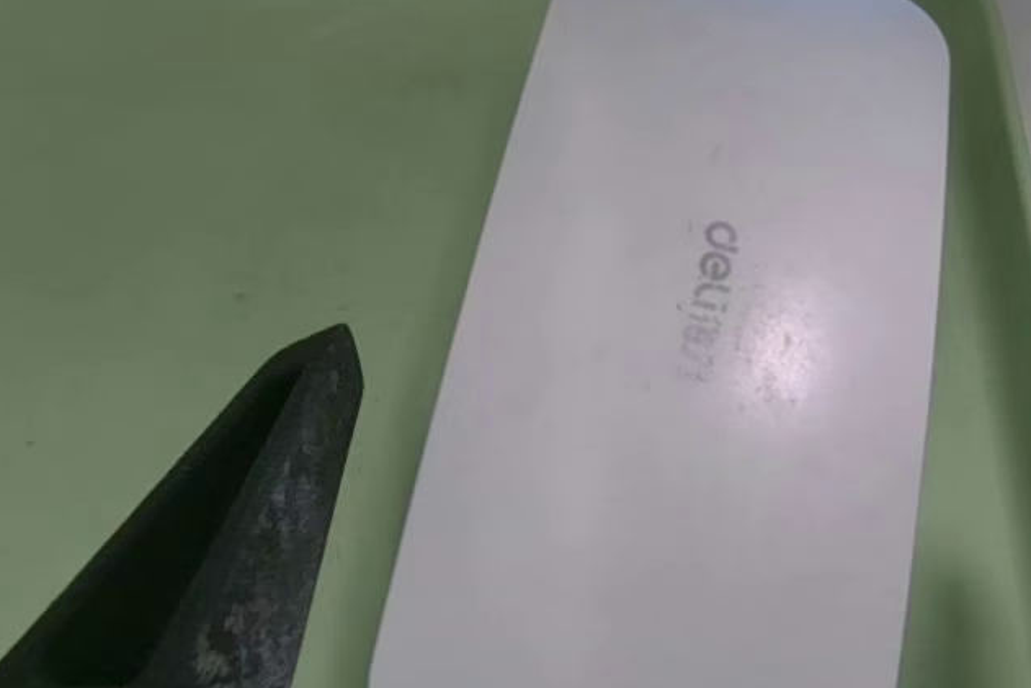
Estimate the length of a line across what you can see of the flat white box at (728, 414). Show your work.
True size ≈ 6.0 cm
Edges: (450, 352), (924, 458)
Size in pixels = sqrt((924 - 450)^2 + (458 - 352)^2) = 486 px
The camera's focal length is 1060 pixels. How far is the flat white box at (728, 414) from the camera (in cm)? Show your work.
Depth = focal length * true size / size in pixels = 1060 * 6.0 / 486 = 13.1 cm
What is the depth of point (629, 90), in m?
0.15
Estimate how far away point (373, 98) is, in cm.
17.6
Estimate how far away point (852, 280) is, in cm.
13.8
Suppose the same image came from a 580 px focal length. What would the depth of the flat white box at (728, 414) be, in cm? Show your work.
Depth = focal length * true size / size in pixels = 580 * 6.0 / 486 = 7.2 cm
